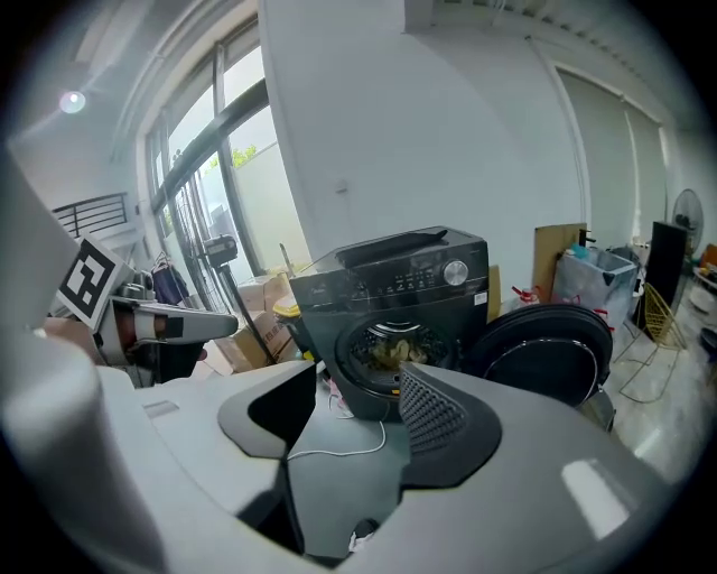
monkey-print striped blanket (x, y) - Monkey-print striped blanket not found.
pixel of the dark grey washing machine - x=403, y=309
